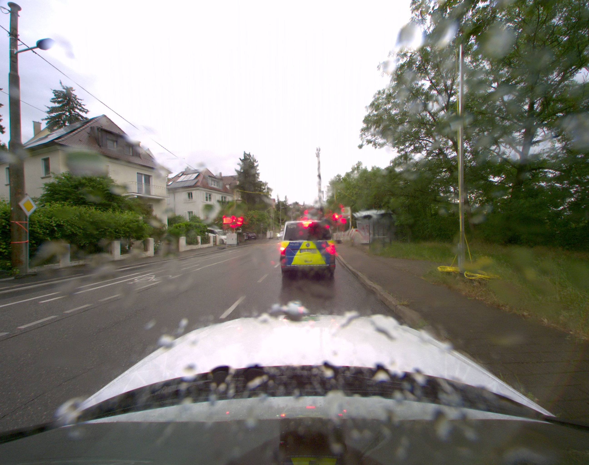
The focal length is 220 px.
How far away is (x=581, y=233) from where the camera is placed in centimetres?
949

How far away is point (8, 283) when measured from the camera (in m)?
6.65

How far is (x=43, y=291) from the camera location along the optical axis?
589 centimetres

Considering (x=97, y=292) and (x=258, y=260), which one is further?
(x=258, y=260)

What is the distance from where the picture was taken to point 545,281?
4321 mm

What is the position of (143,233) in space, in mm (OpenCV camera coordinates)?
(-9682, 137, 13723)

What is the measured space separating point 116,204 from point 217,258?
806cm

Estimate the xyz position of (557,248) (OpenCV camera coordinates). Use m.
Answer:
(10.83, 0.70, 9.23)

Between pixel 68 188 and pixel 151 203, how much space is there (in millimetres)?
9441

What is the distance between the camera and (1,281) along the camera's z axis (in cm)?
680

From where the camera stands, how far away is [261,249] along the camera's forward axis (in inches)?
737

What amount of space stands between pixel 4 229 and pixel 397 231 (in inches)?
963

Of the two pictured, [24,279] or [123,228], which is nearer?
[24,279]

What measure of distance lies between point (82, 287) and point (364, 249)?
556 inches

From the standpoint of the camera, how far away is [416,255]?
1064 centimetres

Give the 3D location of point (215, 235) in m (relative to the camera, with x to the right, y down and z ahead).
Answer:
(-10.21, 0.47, 27.04)

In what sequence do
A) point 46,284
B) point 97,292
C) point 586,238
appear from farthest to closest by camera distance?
point 586,238 → point 46,284 → point 97,292

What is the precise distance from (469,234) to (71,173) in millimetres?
24914

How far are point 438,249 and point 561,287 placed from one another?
24.3ft

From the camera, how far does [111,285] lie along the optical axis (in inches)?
253

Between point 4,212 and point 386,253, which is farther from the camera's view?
point 386,253

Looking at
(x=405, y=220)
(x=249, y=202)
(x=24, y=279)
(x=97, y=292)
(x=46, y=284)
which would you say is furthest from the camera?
(x=249, y=202)

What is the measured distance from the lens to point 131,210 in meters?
15.8
